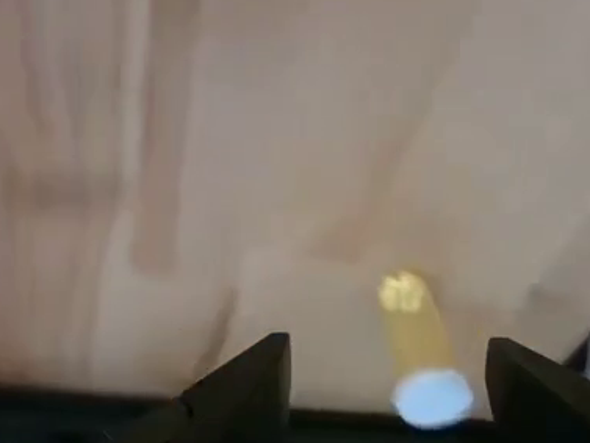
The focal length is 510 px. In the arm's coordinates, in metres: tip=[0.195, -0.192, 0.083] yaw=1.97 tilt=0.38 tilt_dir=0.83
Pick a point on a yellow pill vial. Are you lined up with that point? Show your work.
Yellow pill vial: at (434, 396)
Where the gripper would land: (336, 165)
Error right in the picture ≈ 0.026 m
Error up in the picture ≈ -0.066 m
Picture right, in the arm's axes = (cos(yaw), sin(yaw)) = (cos(1.97), sin(1.97)) = (-0.389, 0.921)
Picture up, in the arm's axes = (-sin(yaw), cos(yaw)) = (-0.921, -0.389)
Move = error right · picture right + error up · picture up = 0.026 · (-0.389, 0.921) + (-0.066) · (-0.921, -0.389) = (0.051, 0.050) m
Goal = tip + move = (0.195, -0.192) + (0.051, 0.050) = (0.246, -0.142) m
Distance to move = √(0.051² + 0.050²) = 0.071 m
Lined up (within 0.02 m)? 0.071 ≥ 0.02, so no
